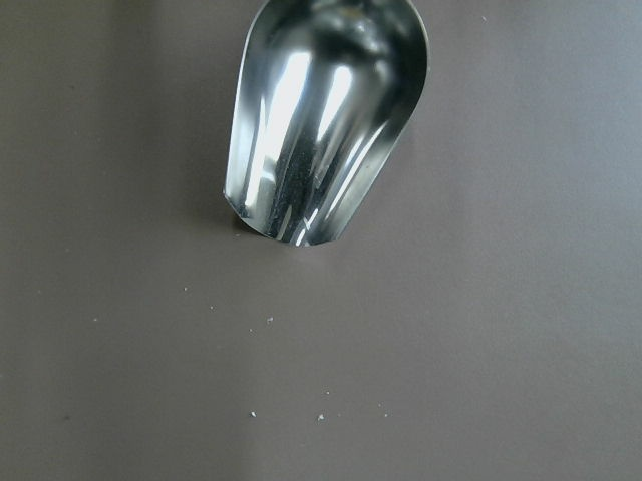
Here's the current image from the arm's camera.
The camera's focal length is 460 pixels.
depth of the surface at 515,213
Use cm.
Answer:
28.5
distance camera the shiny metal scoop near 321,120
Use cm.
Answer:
26.1
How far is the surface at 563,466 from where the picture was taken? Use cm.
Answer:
27.8
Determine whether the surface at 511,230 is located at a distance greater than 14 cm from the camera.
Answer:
Yep
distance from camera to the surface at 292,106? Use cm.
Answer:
25.8
